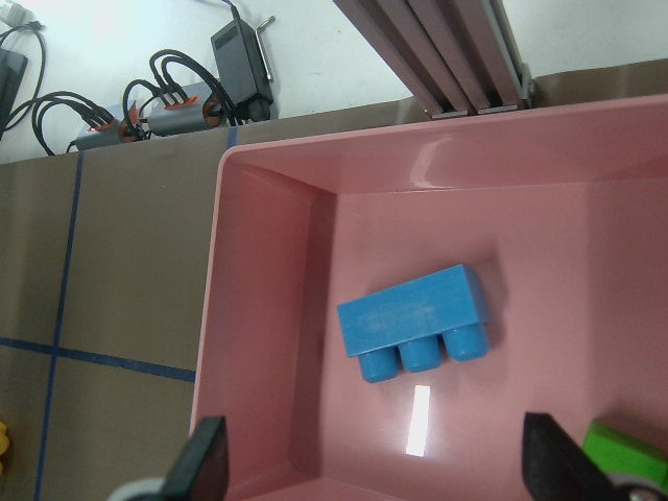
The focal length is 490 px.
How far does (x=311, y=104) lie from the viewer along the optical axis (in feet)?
1.67

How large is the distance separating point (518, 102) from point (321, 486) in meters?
0.30

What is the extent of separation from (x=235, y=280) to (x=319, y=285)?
8.1 cm

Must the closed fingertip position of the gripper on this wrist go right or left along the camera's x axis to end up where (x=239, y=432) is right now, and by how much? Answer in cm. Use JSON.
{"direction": "left", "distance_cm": 7.9}

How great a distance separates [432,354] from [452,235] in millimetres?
86

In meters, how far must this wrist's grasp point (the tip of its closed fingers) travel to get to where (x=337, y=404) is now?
0.22

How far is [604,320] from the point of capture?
0.961ft

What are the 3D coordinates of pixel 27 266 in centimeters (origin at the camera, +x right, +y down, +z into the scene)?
(-39.0, 2.0, 61.2)

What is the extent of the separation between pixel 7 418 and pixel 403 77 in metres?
0.62

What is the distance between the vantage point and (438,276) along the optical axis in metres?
0.31

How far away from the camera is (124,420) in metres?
0.49

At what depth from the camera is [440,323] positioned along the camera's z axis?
30.8 centimetres

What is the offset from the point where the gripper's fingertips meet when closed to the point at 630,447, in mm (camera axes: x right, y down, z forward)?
(146, 48, 99)

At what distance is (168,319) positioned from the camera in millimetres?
479

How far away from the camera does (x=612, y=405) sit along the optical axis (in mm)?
286

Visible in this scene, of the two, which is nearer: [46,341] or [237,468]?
[237,468]

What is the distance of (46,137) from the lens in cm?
74.1

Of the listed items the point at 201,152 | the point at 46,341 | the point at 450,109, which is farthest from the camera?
the point at 46,341

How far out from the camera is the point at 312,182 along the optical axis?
0.37m

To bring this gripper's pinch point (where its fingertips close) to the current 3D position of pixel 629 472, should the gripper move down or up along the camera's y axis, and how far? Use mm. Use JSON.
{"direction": "down", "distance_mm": 58}

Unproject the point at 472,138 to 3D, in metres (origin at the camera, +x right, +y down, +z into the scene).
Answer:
(0.073, -0.060, 0.262)

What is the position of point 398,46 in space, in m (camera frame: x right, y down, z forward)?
(0.032, -0.107, 0.254)

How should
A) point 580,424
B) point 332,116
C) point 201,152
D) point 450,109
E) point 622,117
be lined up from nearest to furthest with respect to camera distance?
point 622,117 < point 580,424 < point 450,109 < point 332,116 < point 201,152

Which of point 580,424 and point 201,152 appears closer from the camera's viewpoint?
point 580,424

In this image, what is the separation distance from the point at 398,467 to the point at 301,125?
28.5 centimetres

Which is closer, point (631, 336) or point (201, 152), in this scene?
point (631, 336)

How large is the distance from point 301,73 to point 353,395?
34.2 centimetres
